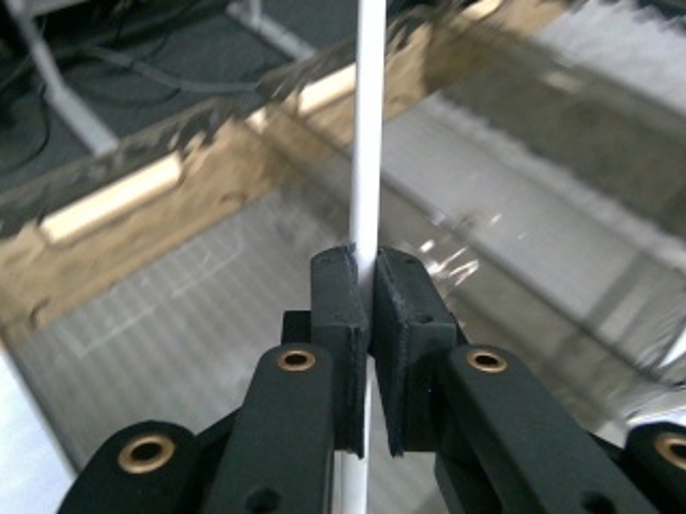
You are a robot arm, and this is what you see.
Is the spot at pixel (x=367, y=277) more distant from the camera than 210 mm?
no
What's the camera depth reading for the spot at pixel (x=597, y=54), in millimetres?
That's 444 mm.
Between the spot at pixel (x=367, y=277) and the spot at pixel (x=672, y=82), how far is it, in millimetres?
Estimated: 441 mm.
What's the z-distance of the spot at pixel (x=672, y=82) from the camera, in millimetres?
Close to 413 mm.
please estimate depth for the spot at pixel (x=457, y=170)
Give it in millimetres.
Around 355 mm.
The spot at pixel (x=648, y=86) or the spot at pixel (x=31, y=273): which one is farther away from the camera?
The spot at pixel (x=648, y=86) is the farther one.
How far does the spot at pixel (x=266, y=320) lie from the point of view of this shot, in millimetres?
It's 271 mm away.
